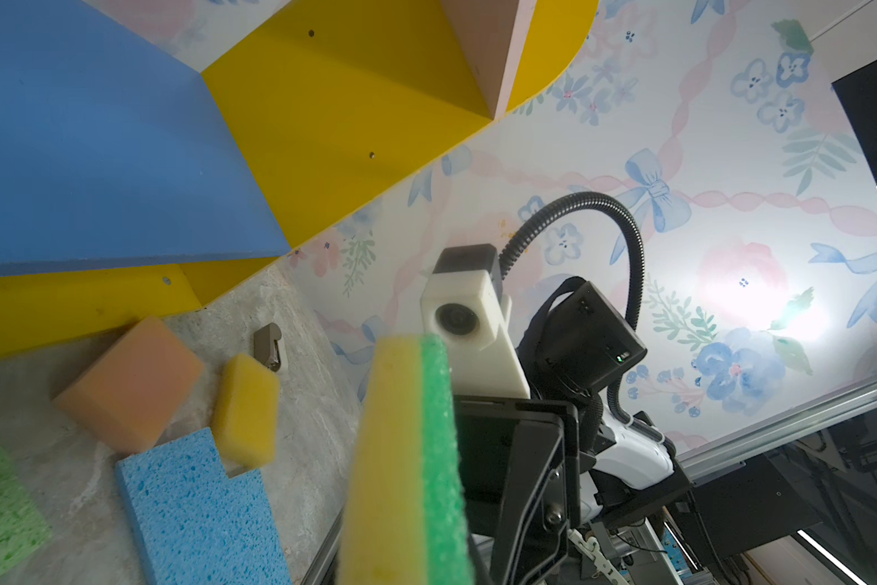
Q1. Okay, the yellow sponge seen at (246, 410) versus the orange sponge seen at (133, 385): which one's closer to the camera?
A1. orange sponge

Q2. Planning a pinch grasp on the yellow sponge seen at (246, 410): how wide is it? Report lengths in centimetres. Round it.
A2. 7

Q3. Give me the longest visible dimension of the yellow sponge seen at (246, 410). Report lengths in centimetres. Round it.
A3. 12

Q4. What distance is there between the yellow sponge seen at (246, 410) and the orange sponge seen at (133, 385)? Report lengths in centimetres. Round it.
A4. 12

